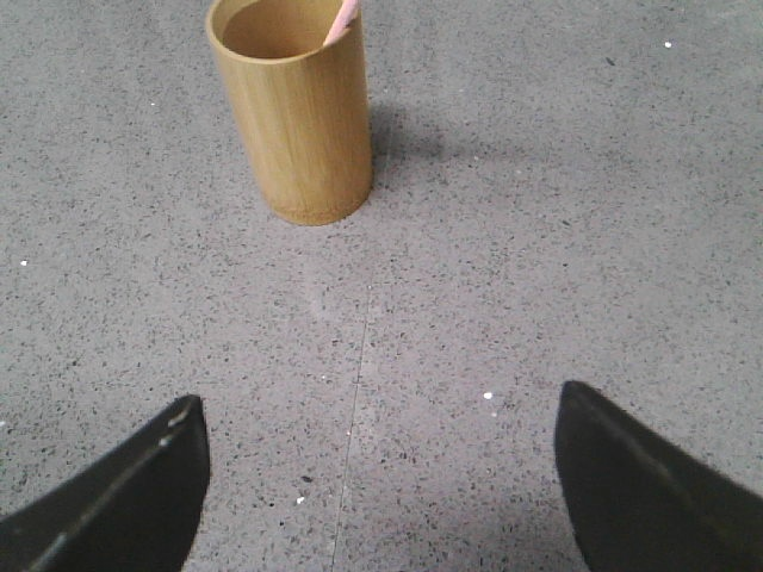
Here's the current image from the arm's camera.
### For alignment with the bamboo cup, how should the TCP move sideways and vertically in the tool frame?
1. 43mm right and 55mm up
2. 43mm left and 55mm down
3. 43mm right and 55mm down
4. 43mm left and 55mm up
4.

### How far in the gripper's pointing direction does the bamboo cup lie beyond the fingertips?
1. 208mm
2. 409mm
1.

